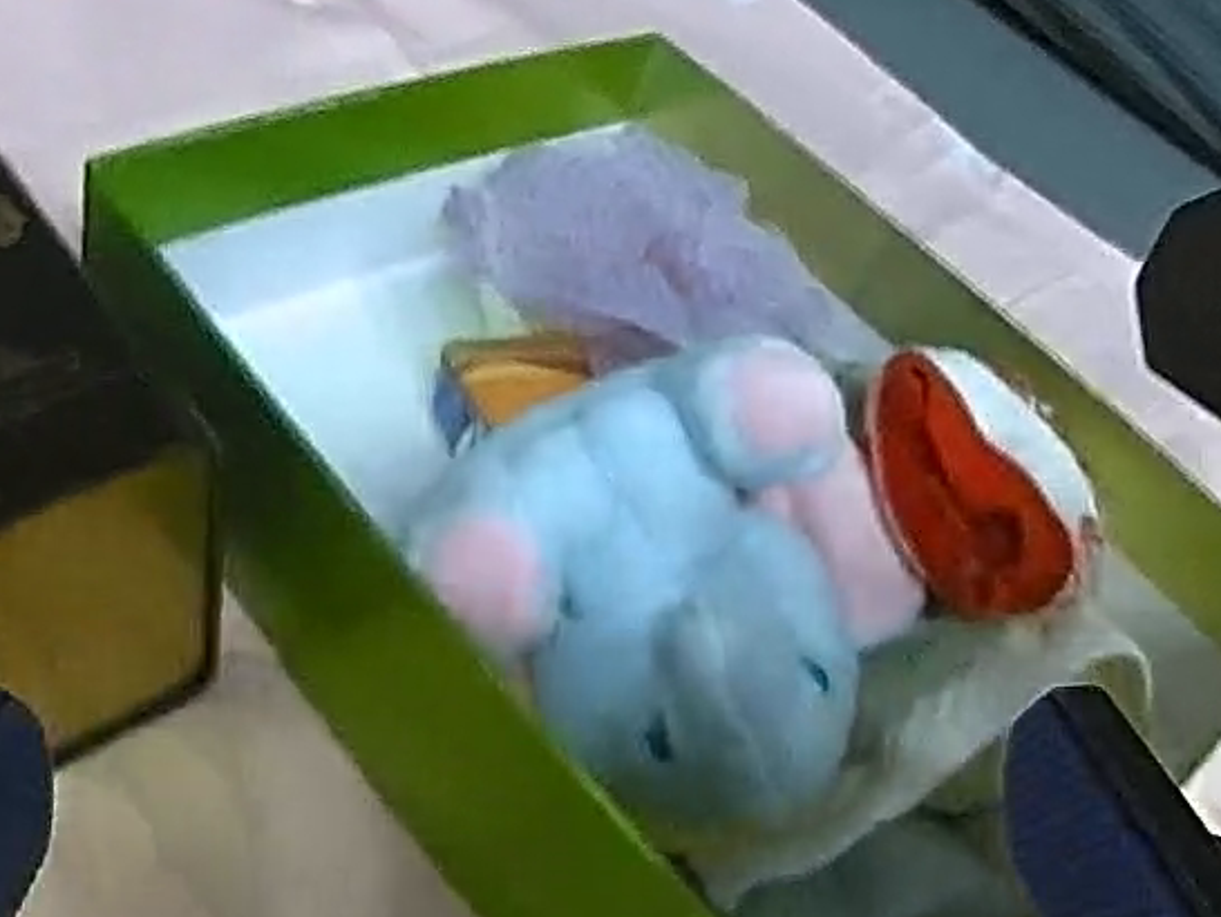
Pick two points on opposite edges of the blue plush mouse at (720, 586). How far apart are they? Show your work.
True size ≈ 8.5 cm
Endpoints: (561, 398), (846, 735)
Size in the image = √((846 − 561)² + (735 − 398)²) = 441 px
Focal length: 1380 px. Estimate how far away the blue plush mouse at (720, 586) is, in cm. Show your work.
Depth = focal length × true size ÷ size in the image = 1380 × 8.5 ÷ 441 = 26.6 cm
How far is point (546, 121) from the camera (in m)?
0.42
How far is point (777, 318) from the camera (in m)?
0.36
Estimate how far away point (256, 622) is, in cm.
31.1
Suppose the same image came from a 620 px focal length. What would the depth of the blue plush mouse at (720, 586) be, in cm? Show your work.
Depth = focal length × true size ÷ size in the image = 620 × 8.5 ÷ 441 = 12.0 cm
